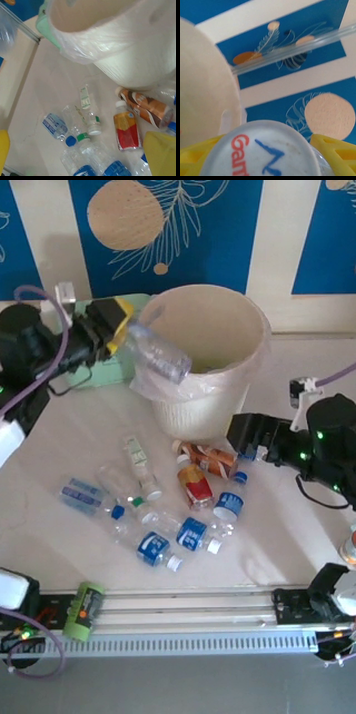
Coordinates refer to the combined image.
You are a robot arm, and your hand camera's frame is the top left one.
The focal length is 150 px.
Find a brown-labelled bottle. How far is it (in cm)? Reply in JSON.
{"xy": [146, 108], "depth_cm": 35.7}
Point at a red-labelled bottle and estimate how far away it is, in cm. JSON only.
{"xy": [126, 131], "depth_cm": 36.5}
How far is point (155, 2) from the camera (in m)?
0.190
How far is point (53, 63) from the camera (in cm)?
75.4
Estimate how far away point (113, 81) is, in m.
0.513
